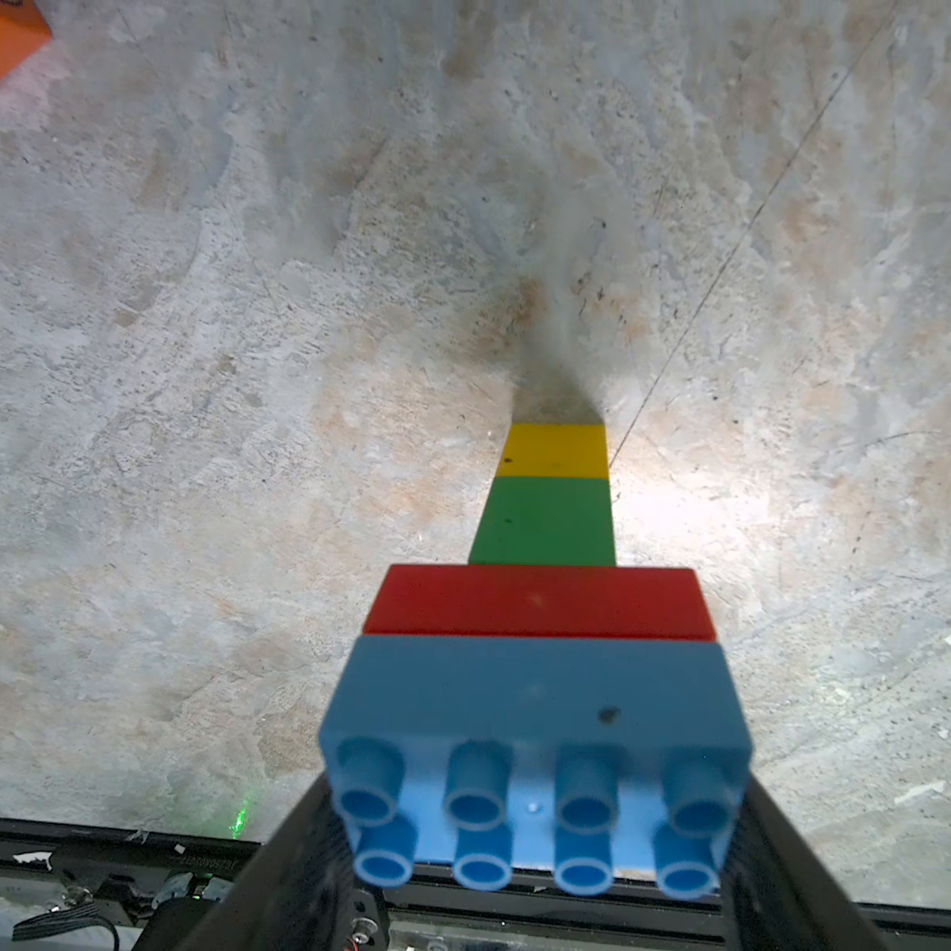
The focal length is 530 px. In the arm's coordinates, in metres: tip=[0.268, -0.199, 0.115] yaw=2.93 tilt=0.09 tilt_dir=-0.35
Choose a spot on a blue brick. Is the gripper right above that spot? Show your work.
Blue brick: at (537, 700)
Spot straight below the gripper: (536, 788)
Gap right in the picture ≈ 0.001 m
Gap up in the picture ≈ 0.024 m
Picture right, in the arm's axes = (cos(yaw), sin(yaw)) = (cos(2.93), sin(2.93)) = (-0.978, 0.210)
Picture up, in the arm's axes = (-sin(yaw), cos(yaw)) = (-0.210, -0.978)
Move = gap right * picture right + gap up * picture up = 0.001 * (-0.978, 0.210) + 0.024 * (-0.210, -0.978) = (-0.006, -0.023) m
Target = tip + move = (0.268, -0.199) + (-0.006, -0.023) = (0.262, -0.222) m
Length of the move = sqrt((-0.006)^2 + (-0.023)^2) = 0.024 m
Lined up (within 0.02 m)? 0.024 >= 0.02, so no
